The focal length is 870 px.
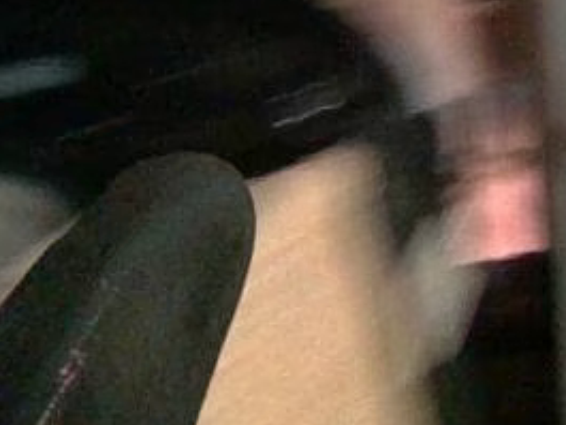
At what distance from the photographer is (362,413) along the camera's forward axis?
1.010ft

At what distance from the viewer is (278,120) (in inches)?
13.57

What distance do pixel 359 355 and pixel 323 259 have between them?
41mm

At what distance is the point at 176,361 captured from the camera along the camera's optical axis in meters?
0.085

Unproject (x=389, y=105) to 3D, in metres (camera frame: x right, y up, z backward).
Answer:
(0.043, 0.042, -0.345)

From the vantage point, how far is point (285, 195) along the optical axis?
0.905 ft

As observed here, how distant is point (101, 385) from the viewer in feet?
0.232

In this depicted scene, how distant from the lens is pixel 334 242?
295mm

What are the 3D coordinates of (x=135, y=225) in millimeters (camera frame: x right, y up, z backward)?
(-13, -1, -83)

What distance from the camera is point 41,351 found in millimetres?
69

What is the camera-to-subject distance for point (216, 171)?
3.94 inches

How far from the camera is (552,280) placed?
1.459 feet

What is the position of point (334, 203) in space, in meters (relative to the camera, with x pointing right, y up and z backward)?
(0.018, 0.003, -0.296)
